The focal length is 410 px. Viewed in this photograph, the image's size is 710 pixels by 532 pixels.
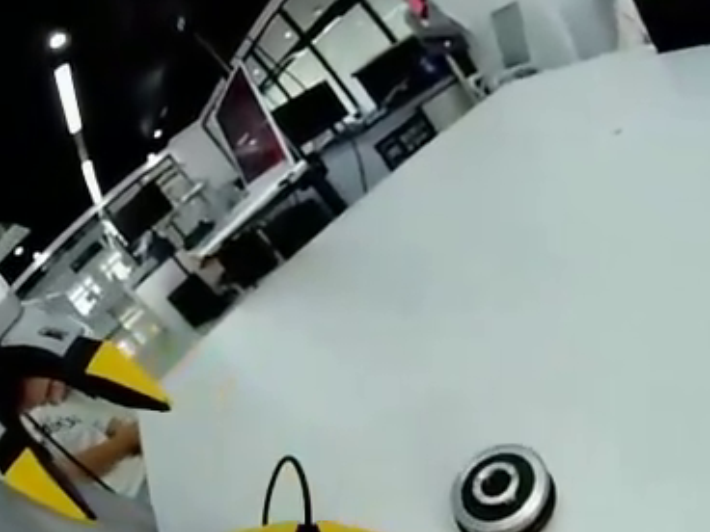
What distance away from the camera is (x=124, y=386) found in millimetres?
152

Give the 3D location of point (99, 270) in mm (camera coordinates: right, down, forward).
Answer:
(-2447, -15, 3389)

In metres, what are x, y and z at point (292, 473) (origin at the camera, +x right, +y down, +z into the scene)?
(-0.038, 0.130, 0.231)

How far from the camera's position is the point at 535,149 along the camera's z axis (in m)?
0.452

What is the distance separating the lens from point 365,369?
28.6cm

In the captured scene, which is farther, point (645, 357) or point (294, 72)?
point (294, 72)

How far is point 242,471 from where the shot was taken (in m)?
0.259

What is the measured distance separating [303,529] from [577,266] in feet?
0.758

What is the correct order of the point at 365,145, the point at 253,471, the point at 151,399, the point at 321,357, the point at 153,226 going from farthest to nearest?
the point at 153,226 → the point at 365,145 → the point at 321,357 → the point at 253,471 → the point at 151,399

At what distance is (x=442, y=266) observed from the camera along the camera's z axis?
0.348 m

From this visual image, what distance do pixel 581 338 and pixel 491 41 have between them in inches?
80.39

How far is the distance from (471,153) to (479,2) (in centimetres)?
164.4

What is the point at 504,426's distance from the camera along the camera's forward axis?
178 mm

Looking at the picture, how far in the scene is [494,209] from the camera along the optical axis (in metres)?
0.383

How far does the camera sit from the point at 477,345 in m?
0.239

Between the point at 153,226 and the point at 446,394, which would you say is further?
the point at 153,226

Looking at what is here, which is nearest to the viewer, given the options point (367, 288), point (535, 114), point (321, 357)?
point (321, 357)

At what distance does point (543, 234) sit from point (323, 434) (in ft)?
0.728

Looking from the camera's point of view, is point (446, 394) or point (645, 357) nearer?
point (645, 357)

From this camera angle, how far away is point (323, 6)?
284.7cm

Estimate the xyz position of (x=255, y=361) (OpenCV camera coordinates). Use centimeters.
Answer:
(-10.2, 9.8, 40.3)

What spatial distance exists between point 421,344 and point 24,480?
0.250 meters

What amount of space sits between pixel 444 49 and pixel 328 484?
2.189 metres
